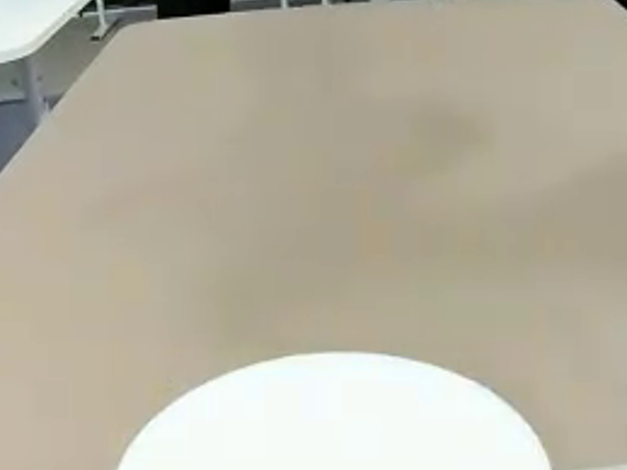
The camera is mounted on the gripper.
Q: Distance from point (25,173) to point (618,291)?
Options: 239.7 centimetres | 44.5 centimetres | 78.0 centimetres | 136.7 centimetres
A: 44.5 centimetres
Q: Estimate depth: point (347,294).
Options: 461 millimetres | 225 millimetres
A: 461 millimetres
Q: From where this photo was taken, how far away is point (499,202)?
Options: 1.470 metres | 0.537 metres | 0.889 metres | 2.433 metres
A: 0.537 metres
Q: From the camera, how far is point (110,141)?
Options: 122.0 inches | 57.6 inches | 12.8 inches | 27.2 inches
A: 27.2 inches
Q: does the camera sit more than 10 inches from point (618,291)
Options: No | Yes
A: Yes
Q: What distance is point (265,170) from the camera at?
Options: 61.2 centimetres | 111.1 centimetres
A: 61.2 centimetres
